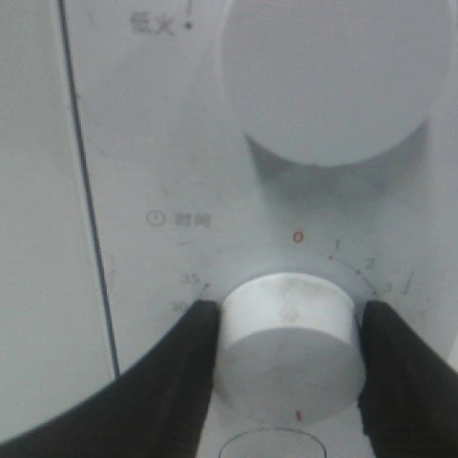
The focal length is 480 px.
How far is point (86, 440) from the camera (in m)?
0.061
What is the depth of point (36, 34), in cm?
8.7
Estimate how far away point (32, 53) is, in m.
0.089
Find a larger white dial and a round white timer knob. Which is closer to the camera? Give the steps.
Larger white dial: at (336, 68), depth ≈ 7.5 cm
Round white timer knob: at (287, 343), depth ≈ 10.6 cm
Depths: 7.5 < 10.6
Answer: larger white dial
